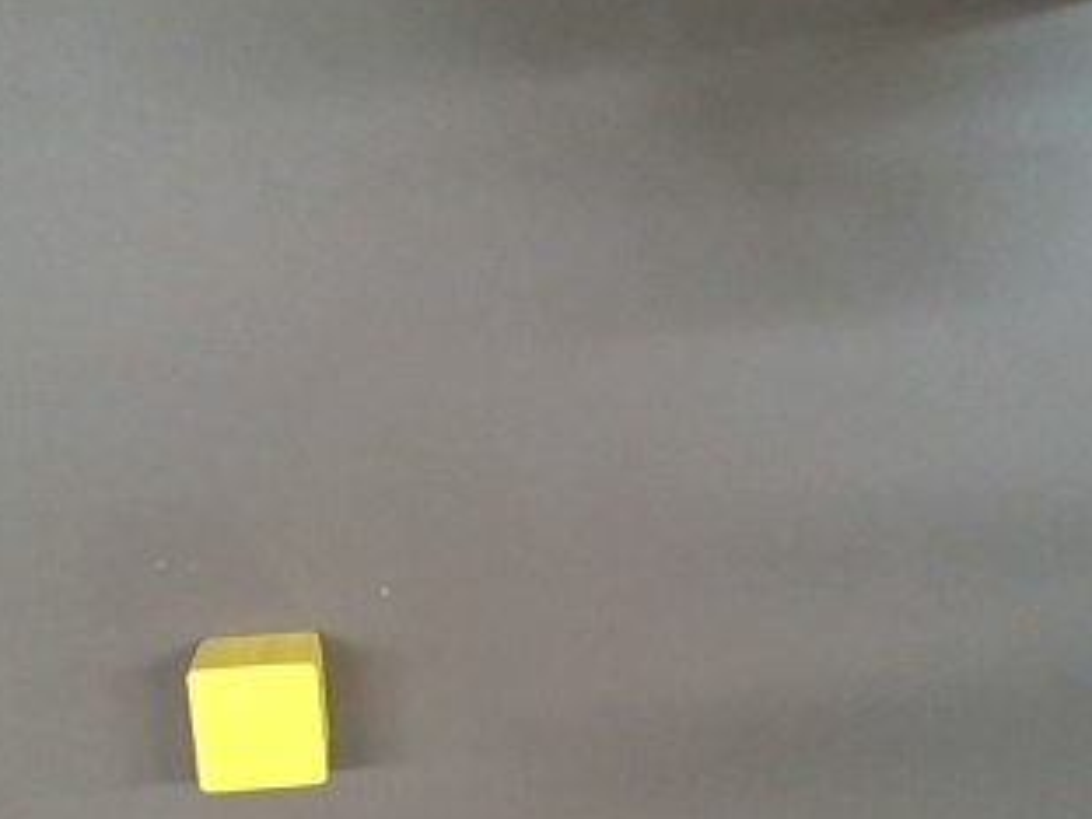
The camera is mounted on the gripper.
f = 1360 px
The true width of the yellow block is 4.8 cm.
